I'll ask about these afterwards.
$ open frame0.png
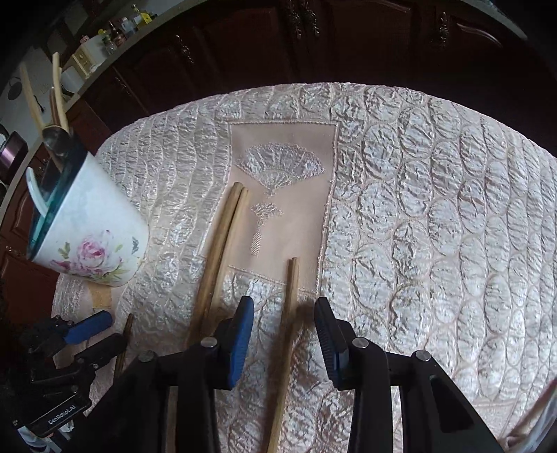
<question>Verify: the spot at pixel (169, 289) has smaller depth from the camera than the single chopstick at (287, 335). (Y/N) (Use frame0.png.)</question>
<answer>N</answer>
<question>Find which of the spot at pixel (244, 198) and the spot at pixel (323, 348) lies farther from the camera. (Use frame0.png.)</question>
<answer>the spot at pixel (244, 198)</answer>
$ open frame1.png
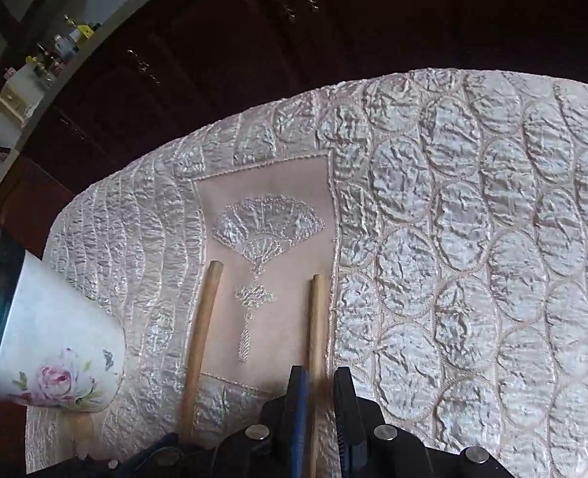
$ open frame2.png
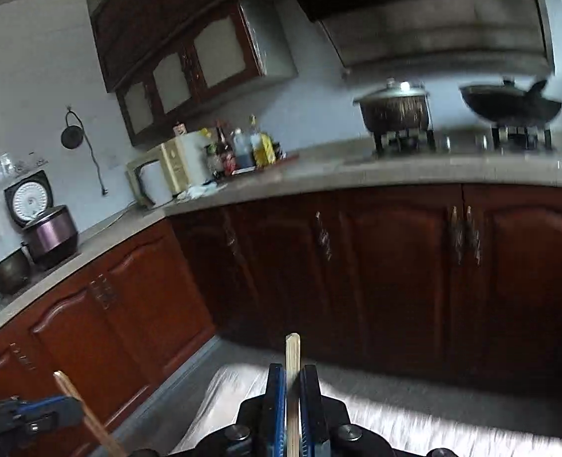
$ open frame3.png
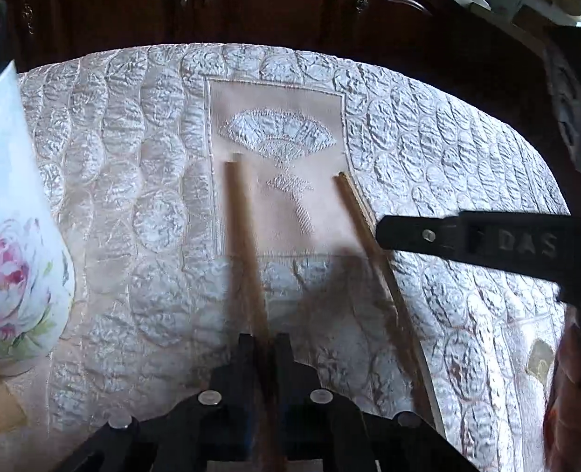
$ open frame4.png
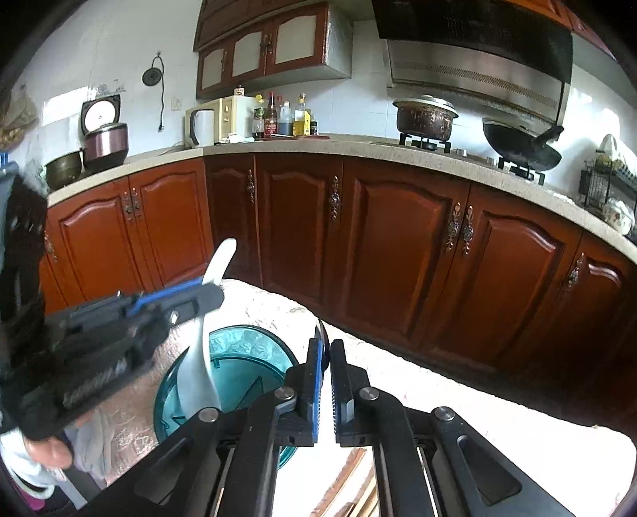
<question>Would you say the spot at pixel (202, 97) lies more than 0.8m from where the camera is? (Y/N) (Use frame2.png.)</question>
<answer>Y</answer>
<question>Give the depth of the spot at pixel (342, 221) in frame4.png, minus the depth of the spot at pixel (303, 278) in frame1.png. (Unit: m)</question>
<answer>0.68m</answer>
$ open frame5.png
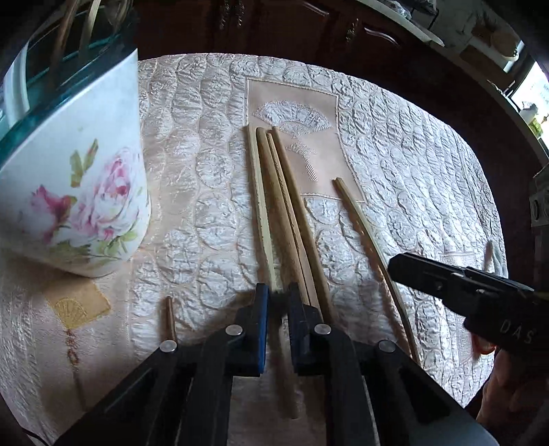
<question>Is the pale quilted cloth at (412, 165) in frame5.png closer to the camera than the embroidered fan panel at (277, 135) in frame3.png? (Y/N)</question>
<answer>N</answer>
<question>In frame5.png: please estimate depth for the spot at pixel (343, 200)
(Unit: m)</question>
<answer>0.17m</answer>
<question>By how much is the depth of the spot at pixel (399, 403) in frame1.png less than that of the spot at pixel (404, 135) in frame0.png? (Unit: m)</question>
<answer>0.02m</answer>
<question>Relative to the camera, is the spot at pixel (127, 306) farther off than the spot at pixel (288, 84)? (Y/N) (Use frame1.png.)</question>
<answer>N</answer>
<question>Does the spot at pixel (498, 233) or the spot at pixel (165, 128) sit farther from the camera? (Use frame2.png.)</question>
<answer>the spot at pixel (165, 128)</answer>
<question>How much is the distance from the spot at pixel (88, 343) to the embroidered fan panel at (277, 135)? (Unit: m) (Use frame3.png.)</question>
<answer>0.17m</answer>
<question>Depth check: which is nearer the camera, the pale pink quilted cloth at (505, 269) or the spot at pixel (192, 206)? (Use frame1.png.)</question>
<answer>the pale pink quilted cloth at (505, 269)</answer>
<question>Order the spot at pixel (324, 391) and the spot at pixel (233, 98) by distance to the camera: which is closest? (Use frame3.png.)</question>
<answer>the spot at pixel (324, 391)</answer>
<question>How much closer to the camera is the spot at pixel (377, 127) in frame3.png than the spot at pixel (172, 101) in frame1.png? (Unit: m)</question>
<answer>0.55m</answer>
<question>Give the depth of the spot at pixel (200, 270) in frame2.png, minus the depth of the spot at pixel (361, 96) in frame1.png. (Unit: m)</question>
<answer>1.25m</answer>
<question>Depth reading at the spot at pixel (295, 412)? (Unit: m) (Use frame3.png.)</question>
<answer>0.07m</answer>
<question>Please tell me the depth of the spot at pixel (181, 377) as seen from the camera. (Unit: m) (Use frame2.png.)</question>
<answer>1.35m</answer>
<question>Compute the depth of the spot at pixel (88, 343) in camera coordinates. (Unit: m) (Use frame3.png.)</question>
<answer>0.10m</answer>
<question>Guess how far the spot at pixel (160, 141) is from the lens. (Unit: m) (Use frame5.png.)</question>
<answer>0.15m</answer>
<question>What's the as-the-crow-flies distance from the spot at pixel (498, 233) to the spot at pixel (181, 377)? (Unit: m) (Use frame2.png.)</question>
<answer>1.48m</answer>
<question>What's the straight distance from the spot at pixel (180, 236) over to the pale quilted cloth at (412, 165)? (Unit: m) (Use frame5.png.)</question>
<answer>0.28m</answer>
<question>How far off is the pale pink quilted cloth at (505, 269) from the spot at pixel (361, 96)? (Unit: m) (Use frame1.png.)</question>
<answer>0.12m</answer>
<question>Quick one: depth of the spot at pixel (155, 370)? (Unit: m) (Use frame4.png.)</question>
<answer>0.28m</answer>
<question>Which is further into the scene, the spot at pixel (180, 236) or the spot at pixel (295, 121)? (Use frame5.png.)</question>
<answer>the spot at pixel (295, 121)</answer>
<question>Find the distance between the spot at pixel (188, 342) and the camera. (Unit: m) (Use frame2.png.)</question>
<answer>1.41m</answer>
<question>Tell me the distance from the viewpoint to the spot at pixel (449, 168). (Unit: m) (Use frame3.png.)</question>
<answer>0.24m</answer>
